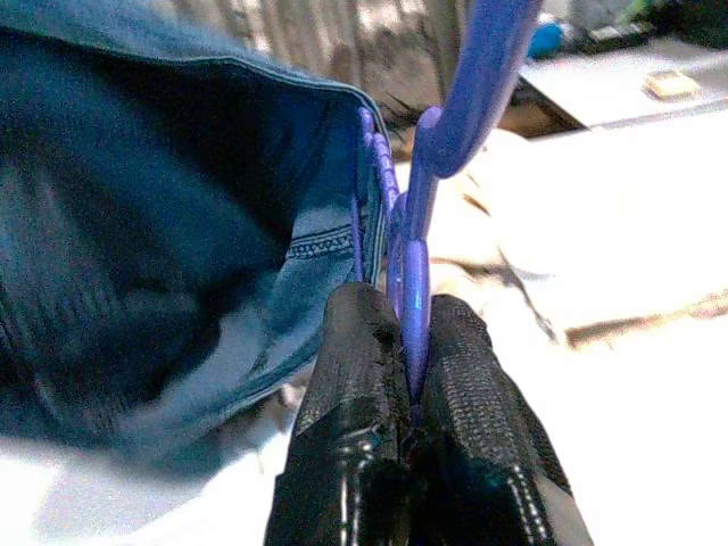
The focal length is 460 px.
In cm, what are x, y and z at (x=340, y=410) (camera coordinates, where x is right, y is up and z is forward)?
(-0.4, -1.8, 6.0)

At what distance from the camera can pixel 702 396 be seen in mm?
197

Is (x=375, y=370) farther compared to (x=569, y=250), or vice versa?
(x=569, y=250)

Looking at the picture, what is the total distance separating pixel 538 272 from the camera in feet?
0.904

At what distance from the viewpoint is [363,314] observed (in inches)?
2.97

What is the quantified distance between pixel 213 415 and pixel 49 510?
0.131 metres

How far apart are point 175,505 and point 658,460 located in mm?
238

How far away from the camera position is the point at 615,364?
22.8 cm

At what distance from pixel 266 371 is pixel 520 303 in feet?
0.520

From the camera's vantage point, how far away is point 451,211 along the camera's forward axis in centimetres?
32.9

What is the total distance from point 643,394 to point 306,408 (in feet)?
0.656

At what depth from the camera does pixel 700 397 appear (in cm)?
19.7

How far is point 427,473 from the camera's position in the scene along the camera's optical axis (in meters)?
0.060

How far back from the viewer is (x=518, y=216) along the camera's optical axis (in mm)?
323

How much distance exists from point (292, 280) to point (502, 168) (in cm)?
23.4

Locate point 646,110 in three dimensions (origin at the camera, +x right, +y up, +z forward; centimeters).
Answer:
(41.4, 23.8, 67.7)

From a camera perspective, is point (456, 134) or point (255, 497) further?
point (255, 497)

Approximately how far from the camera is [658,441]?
0.193 metres

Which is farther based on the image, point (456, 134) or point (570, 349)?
point (570, 349)

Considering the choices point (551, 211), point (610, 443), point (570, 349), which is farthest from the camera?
point (551, 211)

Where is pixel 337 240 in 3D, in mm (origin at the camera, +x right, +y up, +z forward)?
(-16, 15, 233)

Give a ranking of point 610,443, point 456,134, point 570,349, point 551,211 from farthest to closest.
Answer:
point 551,211 → point 570,349 → point 610,443 → point 456,134

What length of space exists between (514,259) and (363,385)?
9.79 inches
